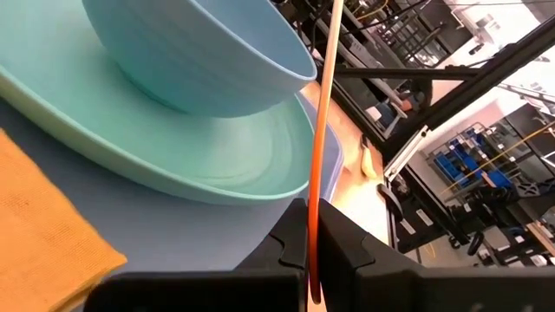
Give the depth of the orange napkin at pixel x=43, y=217 relative to the camera. Answer in centimetres. Say it as you would aloud. nine centimetres
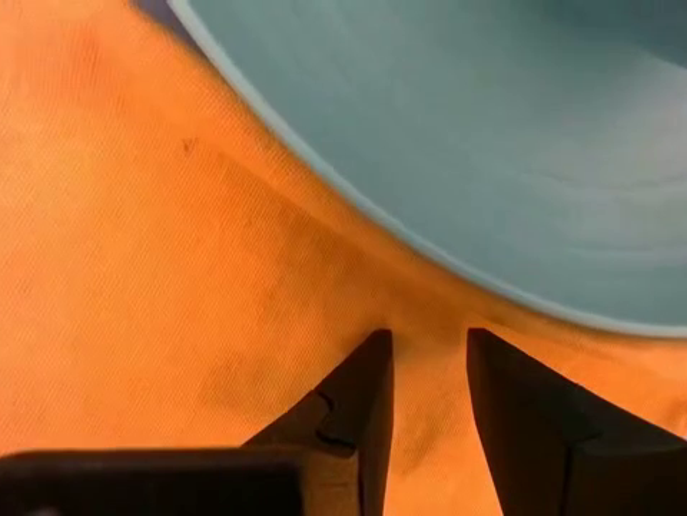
Give the depth of the surface at x=209, y=99 relative to the camera. Answer in centimetres. Say it as you would aloud. nine centimetres
